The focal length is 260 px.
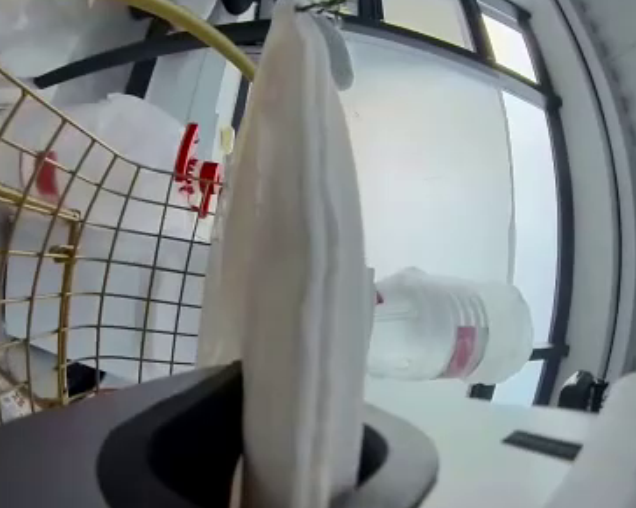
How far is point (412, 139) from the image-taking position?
1.299 m

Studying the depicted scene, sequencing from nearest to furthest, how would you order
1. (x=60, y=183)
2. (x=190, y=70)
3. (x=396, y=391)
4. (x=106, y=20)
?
1. (x=60, y=183)
2. (x=106, y=20)
3. (x=190, y=70)
4. (x=396, y=391)

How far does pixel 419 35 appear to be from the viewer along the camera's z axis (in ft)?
4.151

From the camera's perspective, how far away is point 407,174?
128.1cm

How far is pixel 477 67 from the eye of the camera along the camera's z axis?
1.383 metres

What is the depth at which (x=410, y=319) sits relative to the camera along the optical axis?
0.562 meters

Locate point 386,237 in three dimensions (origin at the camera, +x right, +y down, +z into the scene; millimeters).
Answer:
(319, -74, 1248)

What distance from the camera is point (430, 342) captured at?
22.00 inches

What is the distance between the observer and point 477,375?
0.612m

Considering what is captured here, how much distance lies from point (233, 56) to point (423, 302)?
56.3 cm

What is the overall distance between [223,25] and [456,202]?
4.410 ft

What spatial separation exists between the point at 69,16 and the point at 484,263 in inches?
75.96

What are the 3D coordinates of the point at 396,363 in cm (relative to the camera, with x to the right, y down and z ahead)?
(18.0, 24.2, 58.1)

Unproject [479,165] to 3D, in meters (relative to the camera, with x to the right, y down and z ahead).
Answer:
(0.917, -0.465, 1.380)

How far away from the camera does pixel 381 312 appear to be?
569mm

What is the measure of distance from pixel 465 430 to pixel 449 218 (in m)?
1.162

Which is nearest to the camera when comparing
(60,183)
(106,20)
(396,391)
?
(60,183)

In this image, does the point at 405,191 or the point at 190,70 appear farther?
the point at 405,191

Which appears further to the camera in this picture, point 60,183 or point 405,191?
point 405,191

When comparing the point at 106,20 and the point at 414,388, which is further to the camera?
the point at 414,388

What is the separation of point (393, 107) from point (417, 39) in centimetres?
50.6

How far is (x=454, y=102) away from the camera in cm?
137.5

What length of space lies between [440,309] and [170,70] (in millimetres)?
1104
